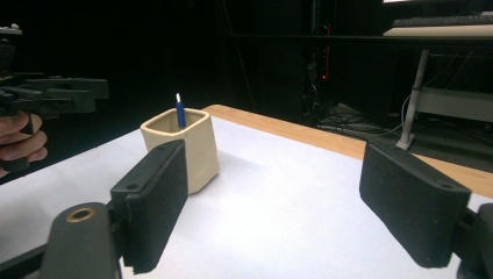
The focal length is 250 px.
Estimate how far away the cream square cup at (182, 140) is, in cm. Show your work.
Real size ≈ 13.2 cm
Edge pixels: (167, 110), (205, 185)
Size in pixels = √((205 − 167)² + (185 − 110)²) = 84 px
Distance from the camera = focal length × real size / size in pixels = 250 × 13.2 / 84 = 39.3 cm
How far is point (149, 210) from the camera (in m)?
0.065
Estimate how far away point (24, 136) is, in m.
0.307
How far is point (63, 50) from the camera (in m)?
0.821
